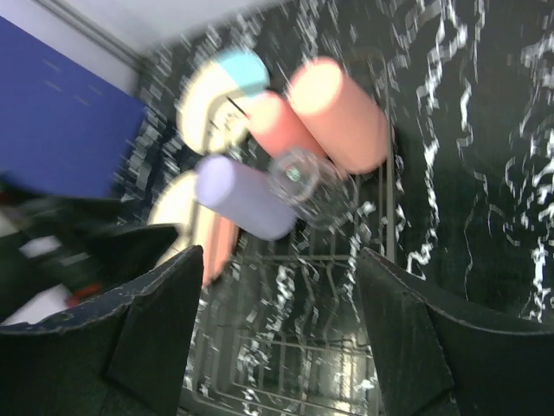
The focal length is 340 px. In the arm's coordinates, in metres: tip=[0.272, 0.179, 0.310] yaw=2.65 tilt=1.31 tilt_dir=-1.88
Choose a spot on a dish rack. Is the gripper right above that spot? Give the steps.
Dish rack: at (280, 347)
Going straight down, the gripper lands at: (422, 310)
Error right in the image ~ -0.185 m
Error up in the image ~ -0.036 m
Image right, in the arm's axes = (cos(yaw), sin(yaw)) = (cos(2.65), sin(2.65)) = (-0.882, 0.472)
Image up, in the arm's axes = (-sin(yaw), cos(yaw)) = (-0.472, -0.882)
Move = error right * image right + error up * image up = -0.185 * (-0.882, 0.472) + (-0.036) * (-0.472, -0.882) = (0.180, -0.056) m
New position = tip + move = (0.272, 0.179) + (0.180, -0.056) = (0.452, 0.123) m
Length of the move = sqrt(0.180**2 + (-0.056)**2) = 0.189 m
Lined up (within 0.02 m)? 0.189 >= 0.02, so no
